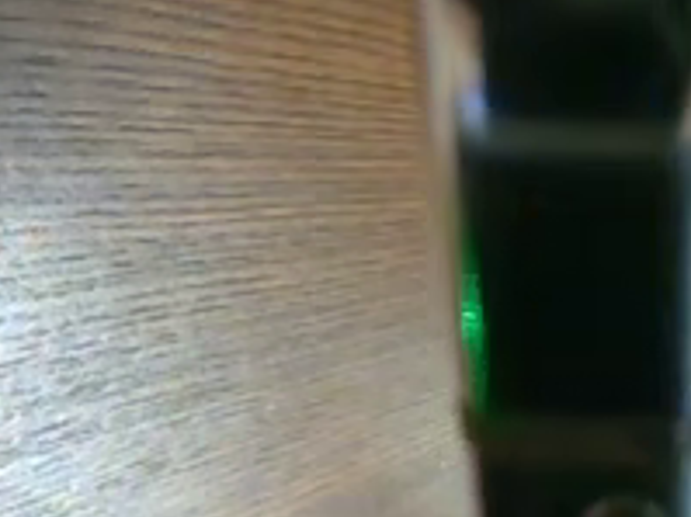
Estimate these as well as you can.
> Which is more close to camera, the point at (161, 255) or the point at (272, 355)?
the point at (161, 255)
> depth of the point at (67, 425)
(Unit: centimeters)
17.2 centimeters
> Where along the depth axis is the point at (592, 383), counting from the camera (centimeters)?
5.3 centimeters
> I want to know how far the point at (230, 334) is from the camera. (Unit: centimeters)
19.2 centimeters
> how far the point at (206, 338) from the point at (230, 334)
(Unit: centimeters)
0.5 centimeters
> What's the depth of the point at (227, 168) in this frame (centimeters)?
17.0 centimeters
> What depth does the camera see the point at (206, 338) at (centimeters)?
18.7 centimeters
